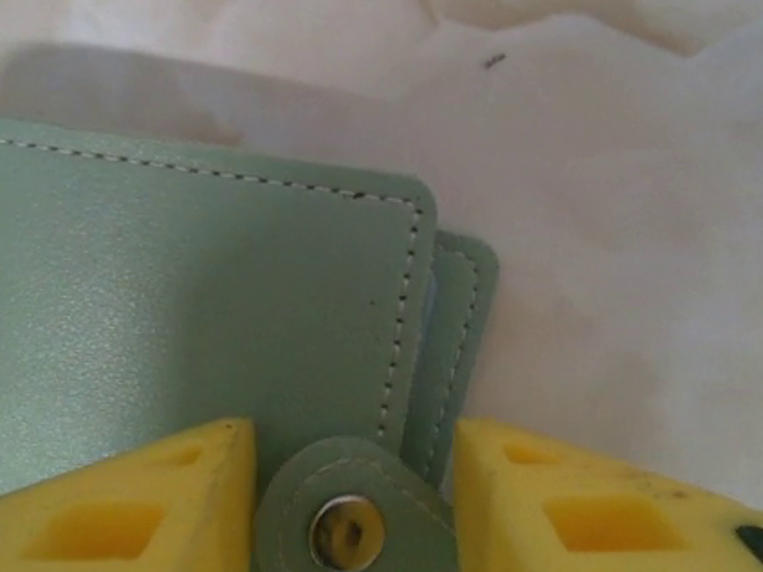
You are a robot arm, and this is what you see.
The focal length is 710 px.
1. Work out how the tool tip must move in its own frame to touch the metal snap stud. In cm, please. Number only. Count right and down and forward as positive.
[-0.1, +0.7, -0.7]
